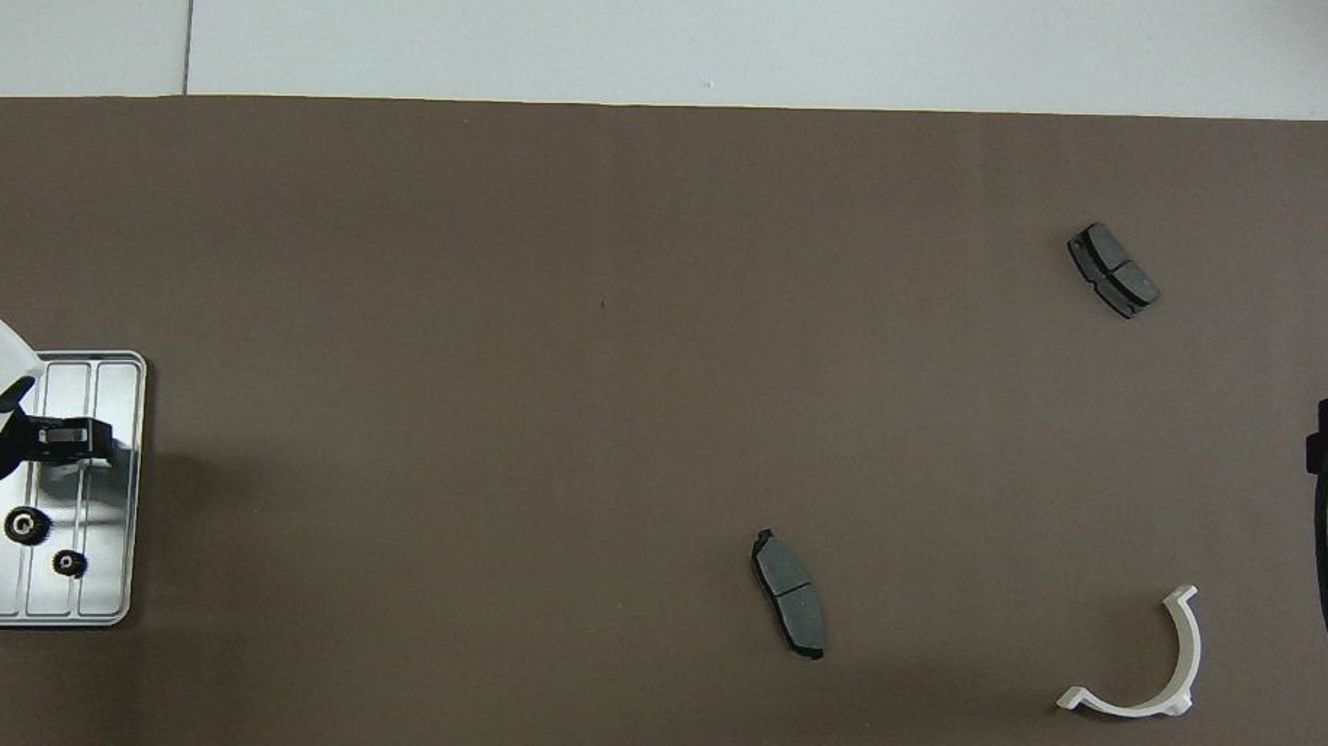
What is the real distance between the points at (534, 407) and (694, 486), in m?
0.160
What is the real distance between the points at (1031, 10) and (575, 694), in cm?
77.8
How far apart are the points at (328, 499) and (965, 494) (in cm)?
56.6
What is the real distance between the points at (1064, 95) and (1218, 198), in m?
0.171
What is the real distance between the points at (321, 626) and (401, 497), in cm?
13.1
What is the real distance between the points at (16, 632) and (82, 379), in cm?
22.6
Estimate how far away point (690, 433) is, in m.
0.887
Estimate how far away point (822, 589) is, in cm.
87.0
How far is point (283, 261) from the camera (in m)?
0.902
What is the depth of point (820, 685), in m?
0.859
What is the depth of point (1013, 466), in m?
0.888
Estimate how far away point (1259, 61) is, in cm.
94.5
